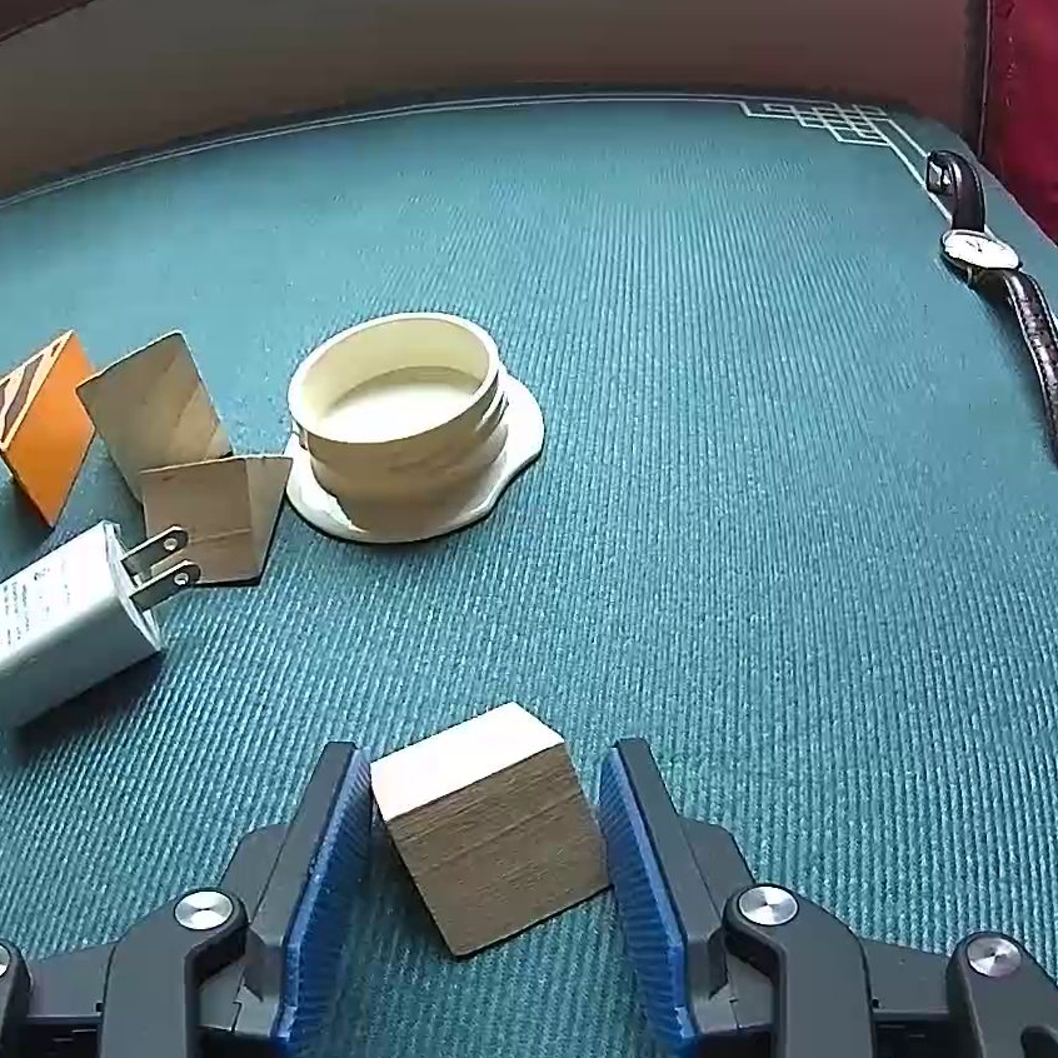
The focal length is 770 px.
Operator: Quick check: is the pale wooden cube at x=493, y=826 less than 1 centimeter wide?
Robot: no
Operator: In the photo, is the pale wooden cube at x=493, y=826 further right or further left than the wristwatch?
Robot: left
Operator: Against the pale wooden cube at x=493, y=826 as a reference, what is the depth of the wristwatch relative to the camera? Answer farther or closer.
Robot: farther
